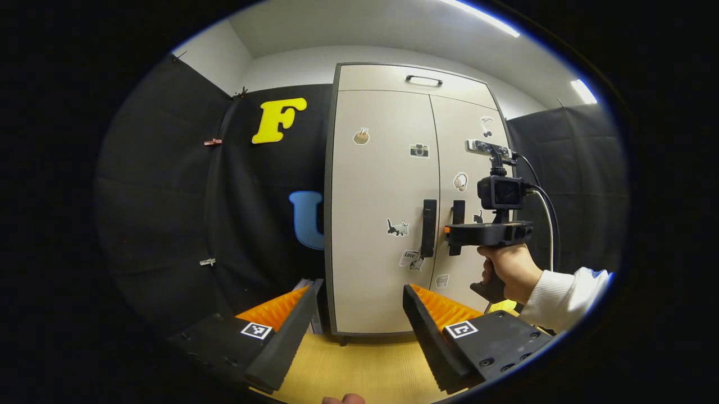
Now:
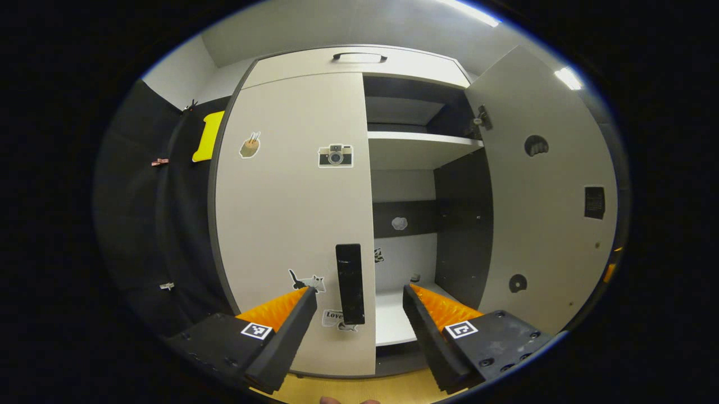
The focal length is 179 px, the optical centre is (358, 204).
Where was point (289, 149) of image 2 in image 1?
[390, 143]
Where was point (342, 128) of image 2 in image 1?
[422, 133]
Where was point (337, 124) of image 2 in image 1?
[418, 130]
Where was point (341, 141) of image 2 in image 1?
[422, 141]
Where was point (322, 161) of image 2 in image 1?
[412, 153]
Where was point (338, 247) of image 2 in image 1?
[425, 201]
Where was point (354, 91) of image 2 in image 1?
[426, 108]
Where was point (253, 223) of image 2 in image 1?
[364, 187]
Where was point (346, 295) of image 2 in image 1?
[425, 233]
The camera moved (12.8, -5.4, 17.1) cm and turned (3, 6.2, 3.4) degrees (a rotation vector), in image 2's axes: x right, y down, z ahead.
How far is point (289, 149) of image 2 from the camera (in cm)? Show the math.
Match in image 1: (390, 143)
Lens distortion: too large to triangulate
Depth by eye ≈ 24.6 cm
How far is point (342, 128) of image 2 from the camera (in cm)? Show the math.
Match in image 1: (422, 133)
Lens distortion: too large to triangulate
Depth by eye ≈ 25.3 cm
